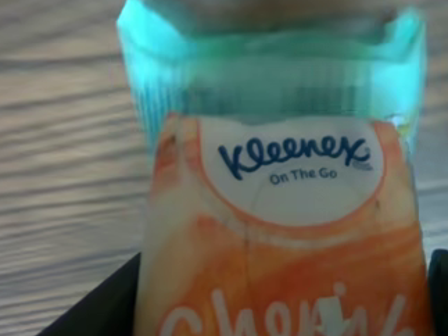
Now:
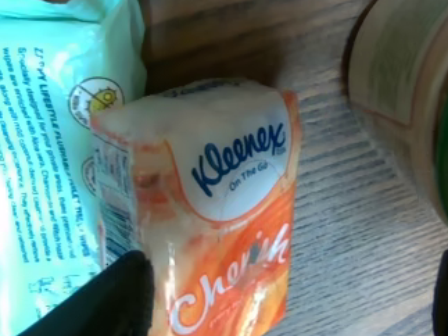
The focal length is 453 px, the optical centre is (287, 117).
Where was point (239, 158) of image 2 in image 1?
moved
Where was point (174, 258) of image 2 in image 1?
moved
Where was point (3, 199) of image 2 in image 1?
hidden
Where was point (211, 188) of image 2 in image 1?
moved
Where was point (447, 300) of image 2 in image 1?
on the gripper
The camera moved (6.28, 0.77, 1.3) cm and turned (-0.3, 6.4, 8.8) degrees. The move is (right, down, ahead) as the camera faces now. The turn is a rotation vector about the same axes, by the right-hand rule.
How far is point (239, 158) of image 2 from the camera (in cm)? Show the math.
Match in image 1: it moved, so can't triangulate
Depth by eye ~ 10.3 cm
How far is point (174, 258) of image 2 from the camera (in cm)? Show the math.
Match in image 1: it moved, so can't triangulate
Depth by eye ~ 9.6 cm
